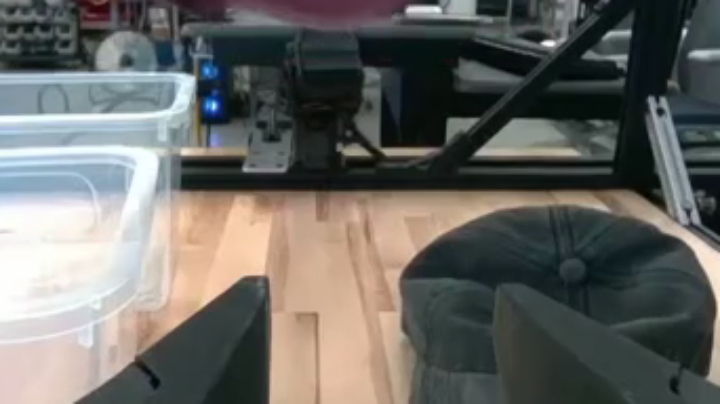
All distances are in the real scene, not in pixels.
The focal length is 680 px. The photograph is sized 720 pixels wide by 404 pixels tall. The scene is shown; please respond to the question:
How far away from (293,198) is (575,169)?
0.343 m

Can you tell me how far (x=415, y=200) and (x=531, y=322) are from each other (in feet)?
2.153

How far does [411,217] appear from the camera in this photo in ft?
2.288

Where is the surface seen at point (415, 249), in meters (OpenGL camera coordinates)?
(0.049, -0.043, -0.621)

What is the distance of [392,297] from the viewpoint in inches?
20.92

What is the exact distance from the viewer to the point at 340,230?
2.171 ft

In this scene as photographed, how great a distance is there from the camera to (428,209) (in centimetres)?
71.9

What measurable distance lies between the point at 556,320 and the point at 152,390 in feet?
0.174

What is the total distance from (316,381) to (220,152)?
489mm

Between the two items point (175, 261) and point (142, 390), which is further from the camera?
point (175, 261)

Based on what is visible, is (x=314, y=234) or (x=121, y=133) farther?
(x=314, y=234)

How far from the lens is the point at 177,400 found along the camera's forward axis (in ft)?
0.214

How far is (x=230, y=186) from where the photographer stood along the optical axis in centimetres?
77.5

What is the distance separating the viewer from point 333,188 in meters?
0.780

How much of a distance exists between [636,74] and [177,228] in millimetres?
543

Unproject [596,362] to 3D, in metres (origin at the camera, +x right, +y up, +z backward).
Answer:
(0.027, -0.018, -0.079)

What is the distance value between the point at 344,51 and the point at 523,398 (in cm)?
67.5

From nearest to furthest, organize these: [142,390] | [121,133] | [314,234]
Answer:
[142,390] → [121,133] → [314,234]

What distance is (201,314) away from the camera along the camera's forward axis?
88 mm

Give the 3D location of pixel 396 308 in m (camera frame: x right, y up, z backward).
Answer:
(0.027, -0.080, -0.516)

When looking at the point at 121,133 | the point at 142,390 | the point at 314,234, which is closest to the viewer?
the point at 142,390

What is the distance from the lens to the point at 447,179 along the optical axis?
2.610 ft
